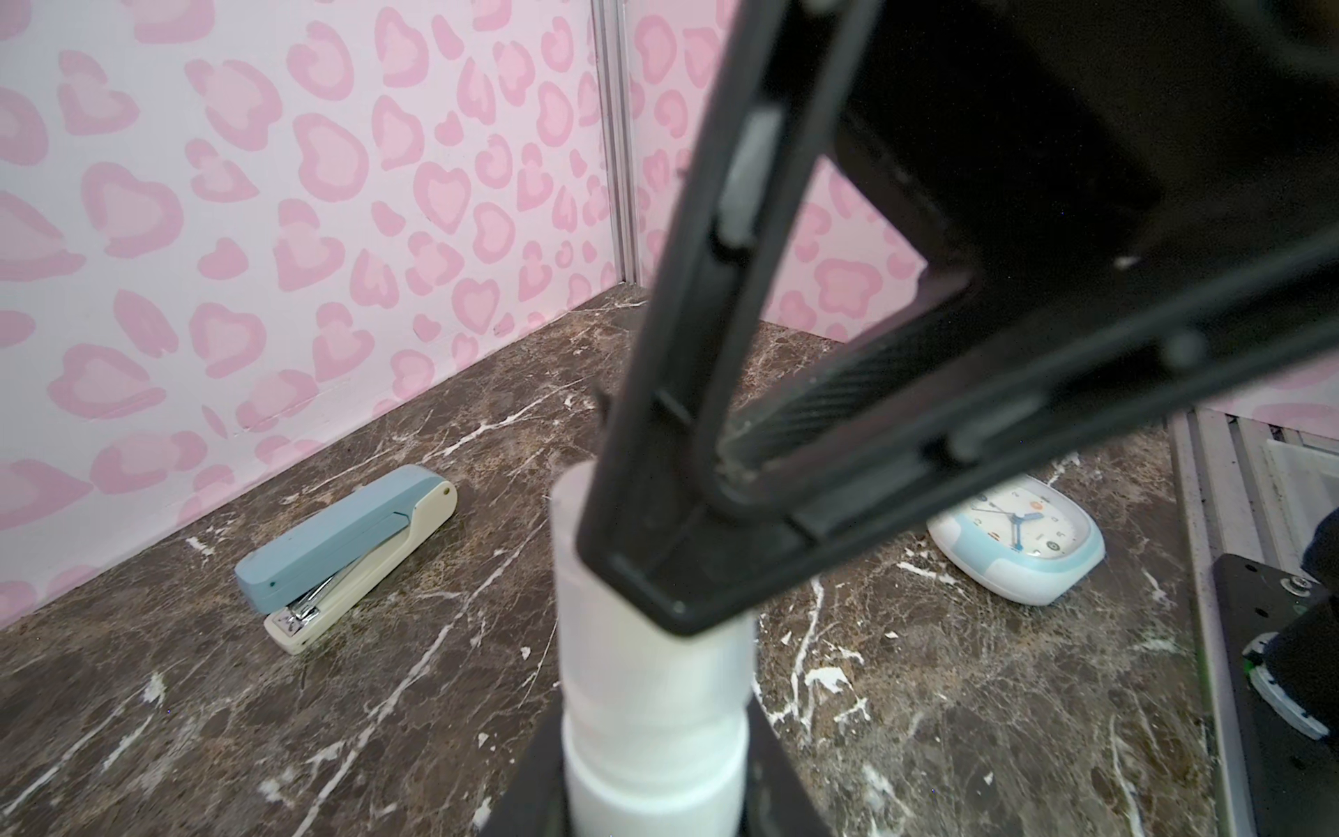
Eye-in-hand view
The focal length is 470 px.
Input: What width must the gripper clear to close on the blue-and-cream stapler @ (318, 568) in centimetres? Roughly is fine.
Output: approximately 7 centimetres
Input: Depth of the pale blue clock @ (1020, 536) from the viewer in centimetres? Roughly is fine.
Output: approximately 33 centimetres
Input: How far does the camera sit from the blue-and-cream stapler @ (318, 568) in centimetres? Roughly is fine.
Output: approximately 33 centimetres
